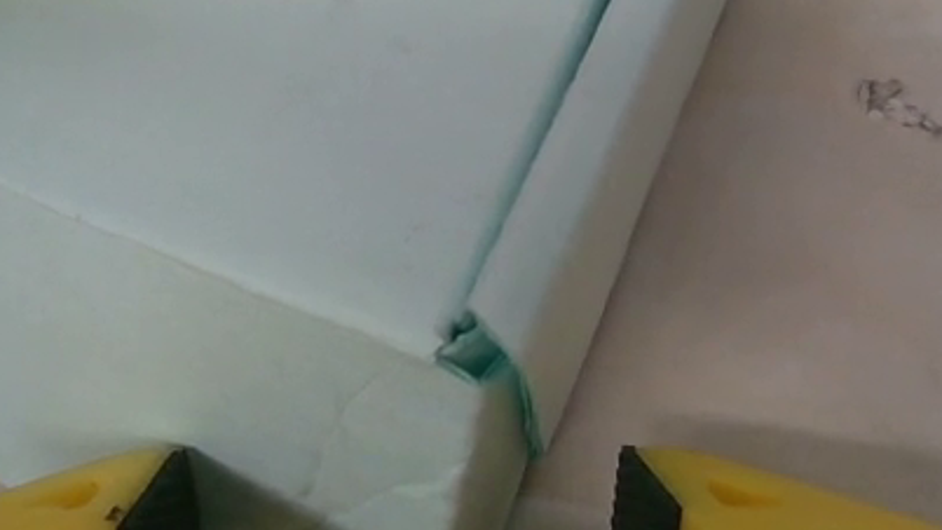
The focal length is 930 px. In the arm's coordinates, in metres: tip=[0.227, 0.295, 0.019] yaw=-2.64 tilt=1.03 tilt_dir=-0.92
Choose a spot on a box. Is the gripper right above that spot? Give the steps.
Box: at (216, 99)
Going straight down, the gripper lands at: (407, 494)
Gap right in the picture ≈ -0.011 m
Gap up in the picture ≈ 0.031 m
Picture right, in the arm's axes = (cos(yaw), sin(yaw)) = (cos(-2.64), sin(-2.64)) = (-0.877, -0.481)
Picture up, in the arm's axes = (-sin(yaw), cos(yaw)) = (0.481, -0.877)
Move = gap right * picture right + gap up * picture up = -0.011 * (-0.877, -0.481) + 0.031 * (0.481, -0.877) = (0.025, -0.022) m
Target = tip + move = (0.227, 0.295) + (0.025, -0.022) = (0.252, 0.273) m
Distance to move = sqrt(0.025^2 + (-0.022)^2) = 0.033 m
Lined up (within 0.02 m)? 0.033 >= 0.02, so no
